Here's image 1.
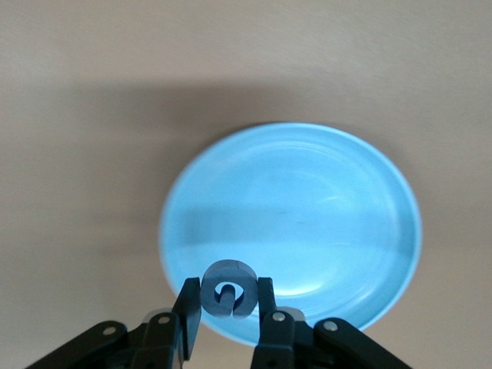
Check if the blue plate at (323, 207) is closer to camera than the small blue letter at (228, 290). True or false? false
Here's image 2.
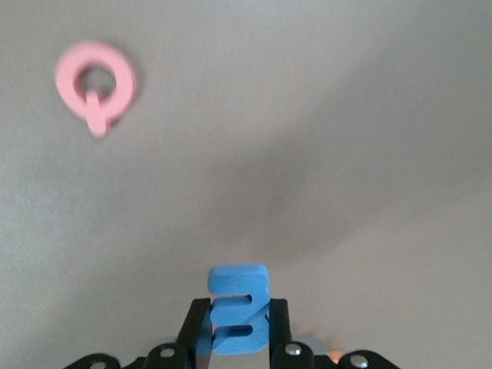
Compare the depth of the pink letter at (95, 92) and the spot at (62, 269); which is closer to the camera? the pink letter at (95, 92)
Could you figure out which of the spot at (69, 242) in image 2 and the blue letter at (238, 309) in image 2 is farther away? the spot at (69, 242) in image 2
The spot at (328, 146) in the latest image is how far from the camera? 19.1 centimeters
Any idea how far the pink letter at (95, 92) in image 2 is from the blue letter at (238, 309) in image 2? 11.2 centimeters
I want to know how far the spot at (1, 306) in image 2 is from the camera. 20.3 centimeters
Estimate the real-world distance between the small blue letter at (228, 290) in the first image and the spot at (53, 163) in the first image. 19.0 centimeters
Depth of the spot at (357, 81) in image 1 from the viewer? 21.1 centimeters
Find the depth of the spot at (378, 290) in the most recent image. 21.4 centimeters
